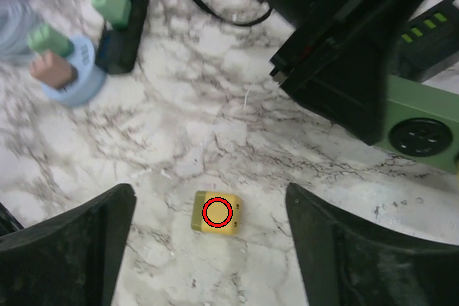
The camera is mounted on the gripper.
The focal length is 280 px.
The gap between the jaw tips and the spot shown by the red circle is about 13.3 centimeters.
